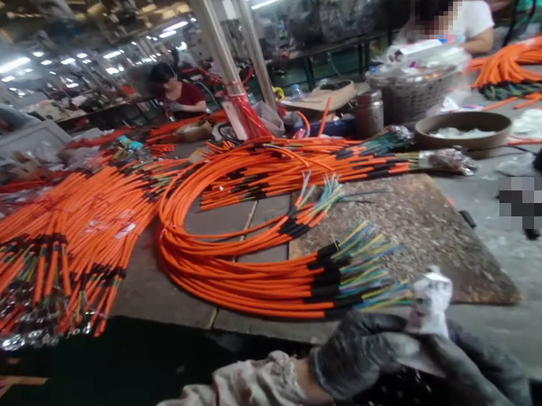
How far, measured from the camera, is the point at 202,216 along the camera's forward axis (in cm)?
114.1

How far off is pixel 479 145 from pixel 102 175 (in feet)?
3.834

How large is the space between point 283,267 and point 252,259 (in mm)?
94

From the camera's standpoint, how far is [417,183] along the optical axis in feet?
2.214

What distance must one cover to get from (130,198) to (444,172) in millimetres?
961

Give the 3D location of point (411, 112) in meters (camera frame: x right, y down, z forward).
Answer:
(0.454, -0.392, 0.812)

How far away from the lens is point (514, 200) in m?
0.685

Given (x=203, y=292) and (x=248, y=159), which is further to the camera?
(x=248, y=159)

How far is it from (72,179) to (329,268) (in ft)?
2.897

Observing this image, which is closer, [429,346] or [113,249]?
[429,346]

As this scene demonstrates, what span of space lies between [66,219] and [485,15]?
2156mm

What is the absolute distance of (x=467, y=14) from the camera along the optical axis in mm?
1226

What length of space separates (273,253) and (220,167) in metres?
0.455

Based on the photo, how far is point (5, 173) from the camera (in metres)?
1.466

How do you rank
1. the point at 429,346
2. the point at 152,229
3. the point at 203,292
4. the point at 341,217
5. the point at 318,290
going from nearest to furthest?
the point at 429,346 → the point at 318,290 → the point at 203,292 → the point at 341,217 → the point at 152,229

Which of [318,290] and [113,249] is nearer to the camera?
[318,290]

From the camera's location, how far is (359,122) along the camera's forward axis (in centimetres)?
79.0

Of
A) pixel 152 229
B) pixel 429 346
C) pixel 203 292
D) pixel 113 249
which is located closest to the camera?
pixel 429 346

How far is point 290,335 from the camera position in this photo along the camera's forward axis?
46.2 centimetres

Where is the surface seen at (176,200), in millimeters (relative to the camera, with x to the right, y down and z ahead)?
(-329, -13, 833)

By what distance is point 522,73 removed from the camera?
3.279 feet

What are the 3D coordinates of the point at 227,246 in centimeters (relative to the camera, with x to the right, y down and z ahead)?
(-11.5, 14.8, 64.3)

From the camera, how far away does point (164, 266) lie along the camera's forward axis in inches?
26.20
